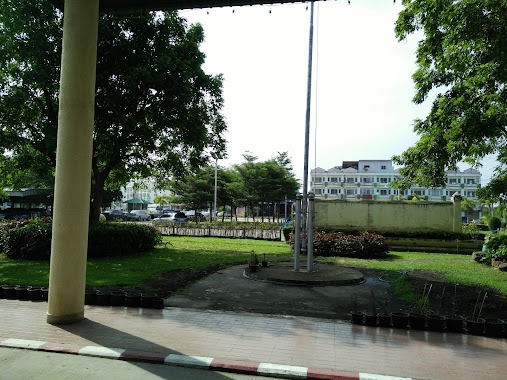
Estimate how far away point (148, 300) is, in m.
8.234
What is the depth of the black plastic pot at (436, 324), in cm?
703.9
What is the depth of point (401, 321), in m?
7.152
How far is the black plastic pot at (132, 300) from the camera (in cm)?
825.8
